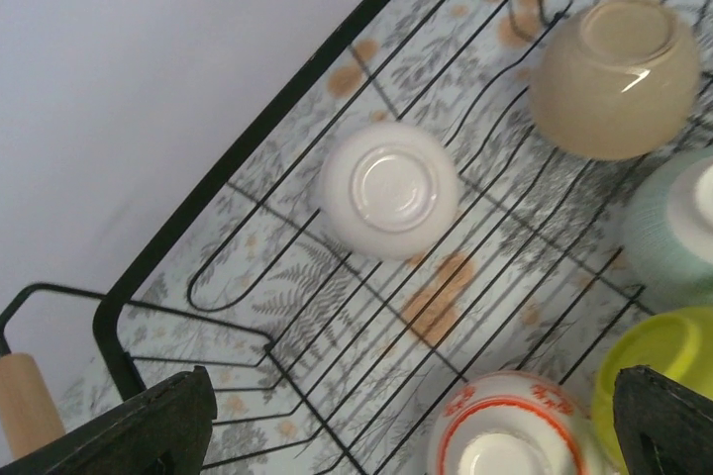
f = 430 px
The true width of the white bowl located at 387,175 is 3.9 inches.
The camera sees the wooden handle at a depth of 7.5 inches.
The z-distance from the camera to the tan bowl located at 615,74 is 10.3 inches.
